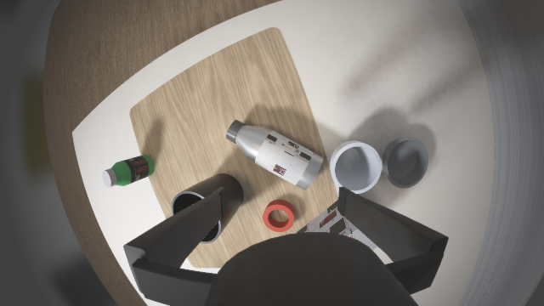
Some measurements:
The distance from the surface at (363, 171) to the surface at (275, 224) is 6 inches.
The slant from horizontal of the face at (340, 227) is 90°.
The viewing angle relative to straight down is 16°.
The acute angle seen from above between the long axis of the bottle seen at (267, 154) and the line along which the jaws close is 27°.
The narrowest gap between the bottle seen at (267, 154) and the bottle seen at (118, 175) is 7 inches.
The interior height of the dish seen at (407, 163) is 1 inch.
